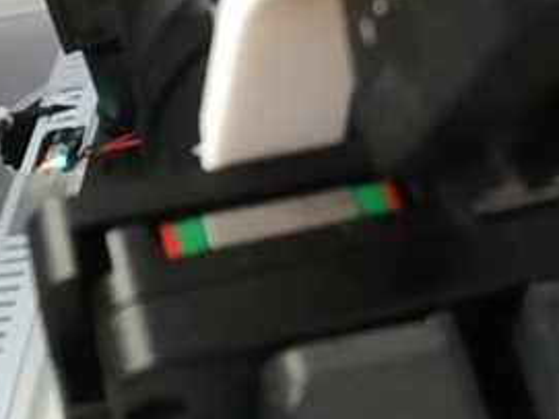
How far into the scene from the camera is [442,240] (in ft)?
0.41

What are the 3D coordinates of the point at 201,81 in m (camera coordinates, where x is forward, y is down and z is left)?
(0.161, -0.020, 0.012)

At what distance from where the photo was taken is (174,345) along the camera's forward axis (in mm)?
115

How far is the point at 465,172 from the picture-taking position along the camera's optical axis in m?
0.10

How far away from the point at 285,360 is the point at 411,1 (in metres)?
0.05

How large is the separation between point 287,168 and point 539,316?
0.04 metres

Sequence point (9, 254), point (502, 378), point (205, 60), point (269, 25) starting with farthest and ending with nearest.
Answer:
point (9, 254) → point (205, 60) → point (502, 378) → point (269, 25)

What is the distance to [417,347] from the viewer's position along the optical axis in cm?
11.7

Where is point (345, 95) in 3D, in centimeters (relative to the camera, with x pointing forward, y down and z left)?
(12.9, -1.4, -0.8)

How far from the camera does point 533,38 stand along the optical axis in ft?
0.21

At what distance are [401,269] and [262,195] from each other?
0.02 metres

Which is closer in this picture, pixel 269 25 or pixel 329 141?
pixel 269 25

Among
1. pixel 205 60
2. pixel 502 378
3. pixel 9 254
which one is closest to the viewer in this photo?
pixel 502 378

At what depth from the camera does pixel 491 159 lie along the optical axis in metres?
0.09

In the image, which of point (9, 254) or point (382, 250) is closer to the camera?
point (382, 250)

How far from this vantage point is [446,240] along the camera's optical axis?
125mm

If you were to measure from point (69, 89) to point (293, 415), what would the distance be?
0.60 m

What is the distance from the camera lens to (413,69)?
81mm

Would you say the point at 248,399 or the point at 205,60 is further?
the point at 205,60

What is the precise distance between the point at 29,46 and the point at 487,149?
2.268 feet

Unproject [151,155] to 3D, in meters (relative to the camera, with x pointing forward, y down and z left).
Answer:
(0.174, -0.009, 0.021)

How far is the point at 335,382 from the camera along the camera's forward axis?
114 millimetres
